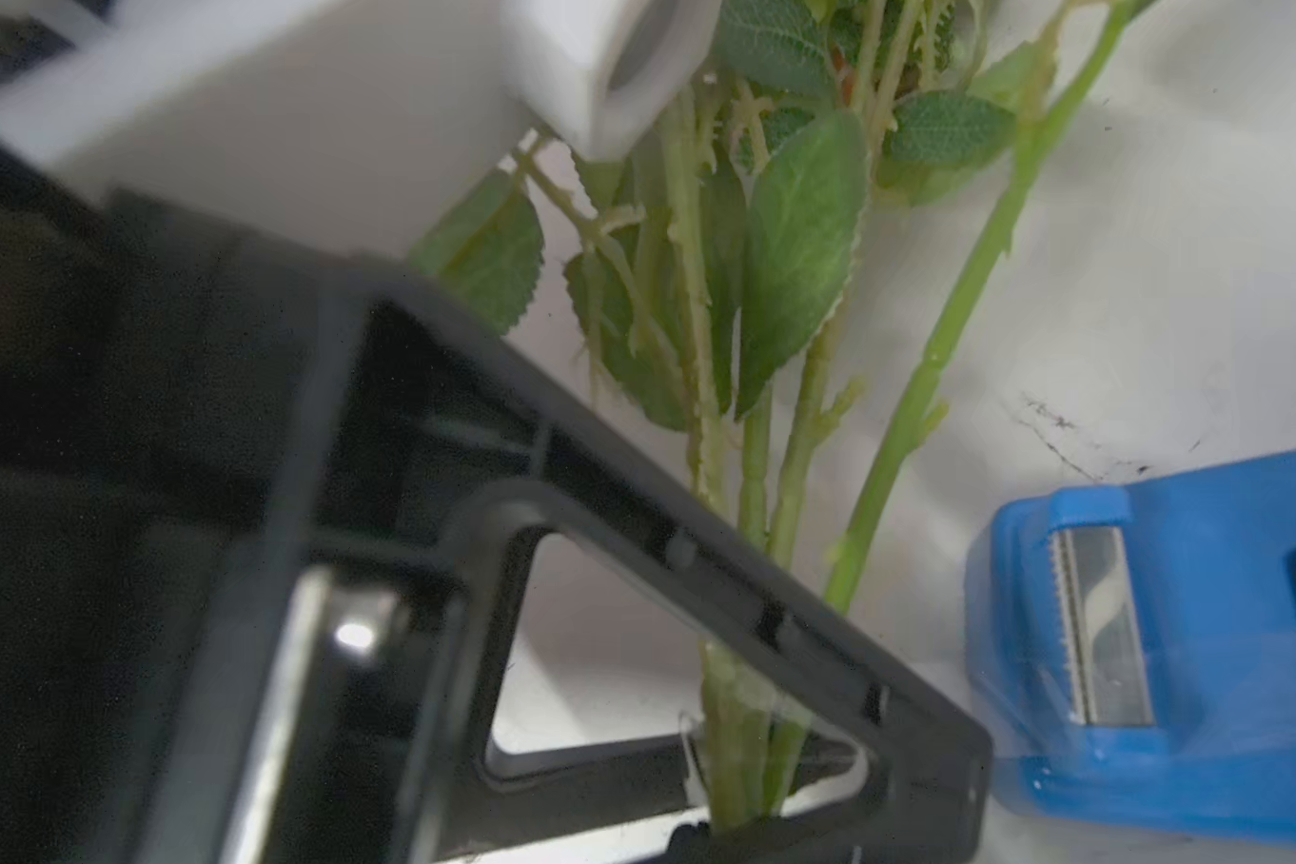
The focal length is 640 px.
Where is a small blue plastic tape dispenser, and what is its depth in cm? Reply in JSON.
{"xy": [1272, 673], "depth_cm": 8.8}
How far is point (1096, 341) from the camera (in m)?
0.138
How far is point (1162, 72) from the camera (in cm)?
15.7
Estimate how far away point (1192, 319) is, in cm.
13.5
